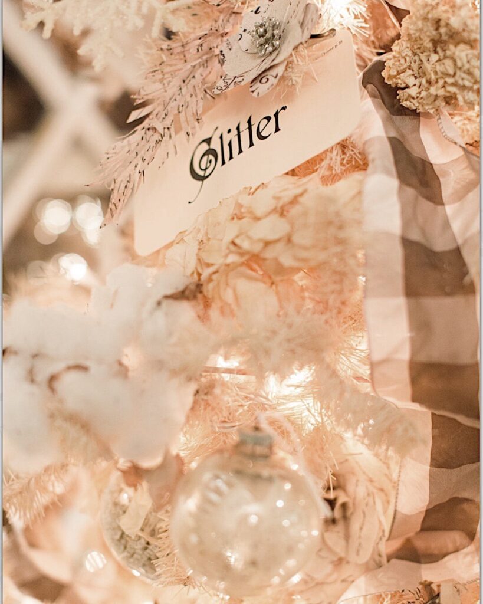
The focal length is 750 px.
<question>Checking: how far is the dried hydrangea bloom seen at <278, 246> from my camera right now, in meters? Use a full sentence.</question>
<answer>The estimated depth of the dried hydrangea bloom seen at <278, 246> from the camera is 0.394 m.</answer>
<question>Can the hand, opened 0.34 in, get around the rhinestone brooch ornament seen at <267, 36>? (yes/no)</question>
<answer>No</answer>
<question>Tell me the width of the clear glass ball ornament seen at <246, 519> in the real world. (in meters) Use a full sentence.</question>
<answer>To grasp the clear glass ball ornament seen at <246, 519>, the gripper must open about 0.076 m.</answer>
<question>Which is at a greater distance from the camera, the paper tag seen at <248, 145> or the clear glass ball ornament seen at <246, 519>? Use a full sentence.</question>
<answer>Between the paper tag seen at <248, 145> and the clear glass ball ornament seen at <246, 519>, the more distant from the lens is the paper tag.</answer>
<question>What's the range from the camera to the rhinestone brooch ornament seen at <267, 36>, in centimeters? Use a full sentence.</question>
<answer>The camera sees the rhinestone brooch ornament seen at <267, 36> at a depth of 41.2 cm.</answer>
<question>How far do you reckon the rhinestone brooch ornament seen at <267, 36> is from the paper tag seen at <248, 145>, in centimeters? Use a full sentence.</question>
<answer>Measured in 3D, the distance from the rhinestone brooch ornament seen at <267, 36> to the paper tag seen at <248, 145> is 6.0 cm.</answer>
